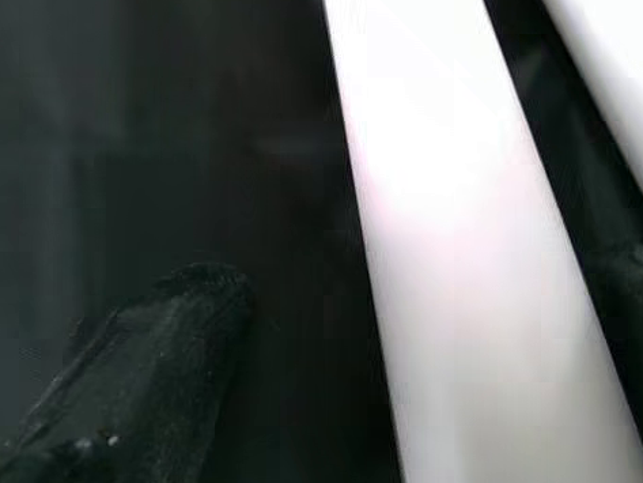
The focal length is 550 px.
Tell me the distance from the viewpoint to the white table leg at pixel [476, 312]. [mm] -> About 81 millimetres from the camera.
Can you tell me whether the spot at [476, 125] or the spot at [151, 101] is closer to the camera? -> Should be the spot at [476, 125].
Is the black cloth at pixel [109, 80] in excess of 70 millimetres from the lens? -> Yes
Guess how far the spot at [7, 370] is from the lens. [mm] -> Depth: 99 millimetres.
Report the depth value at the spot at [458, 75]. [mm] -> 98 millimetres from the camera.
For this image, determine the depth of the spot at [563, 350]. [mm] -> Its depth is about 77 millimetres.
